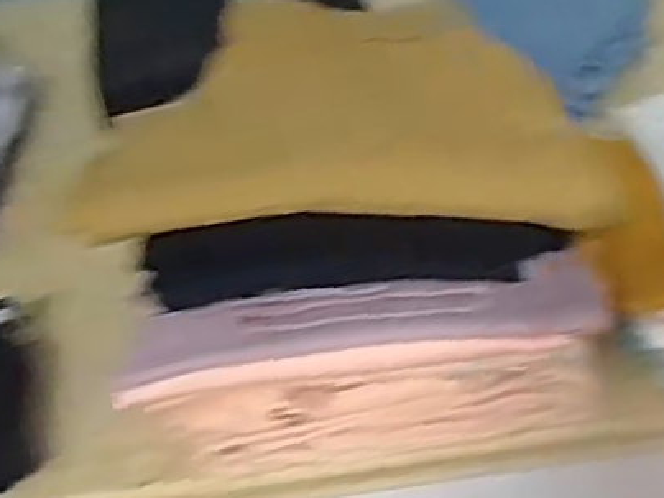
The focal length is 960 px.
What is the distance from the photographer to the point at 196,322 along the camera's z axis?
1.847 feet

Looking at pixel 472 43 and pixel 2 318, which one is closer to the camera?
pixel 472 43

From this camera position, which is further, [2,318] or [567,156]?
[2,318]

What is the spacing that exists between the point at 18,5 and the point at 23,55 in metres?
0.060

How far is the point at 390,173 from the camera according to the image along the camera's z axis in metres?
0.516

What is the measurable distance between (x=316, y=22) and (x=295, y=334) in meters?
0.195

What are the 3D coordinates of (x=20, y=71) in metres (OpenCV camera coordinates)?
(-0.287, -0.167, 0.969)

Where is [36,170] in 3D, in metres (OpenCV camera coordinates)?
(-0.249, -0.068, 0.886)

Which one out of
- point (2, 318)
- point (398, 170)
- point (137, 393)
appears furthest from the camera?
point (2, 318)

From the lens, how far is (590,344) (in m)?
0.546

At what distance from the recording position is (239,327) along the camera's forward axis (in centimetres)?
56.1

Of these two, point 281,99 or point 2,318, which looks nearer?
point 281,99

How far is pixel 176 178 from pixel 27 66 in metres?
0.527

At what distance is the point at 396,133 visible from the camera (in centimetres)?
54.0

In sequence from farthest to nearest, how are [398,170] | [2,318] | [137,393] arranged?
[2,318] → [137,393] → [398,170]

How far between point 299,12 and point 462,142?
0.489ft

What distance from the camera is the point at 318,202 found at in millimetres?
503

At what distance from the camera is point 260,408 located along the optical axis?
22.52 inches

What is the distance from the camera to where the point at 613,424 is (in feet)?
1.830

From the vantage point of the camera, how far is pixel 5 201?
861 millimetres

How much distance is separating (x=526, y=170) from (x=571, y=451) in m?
0.177

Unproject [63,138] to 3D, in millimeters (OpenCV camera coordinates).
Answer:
(-236, -99, 916)

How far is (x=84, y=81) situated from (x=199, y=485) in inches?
19.97
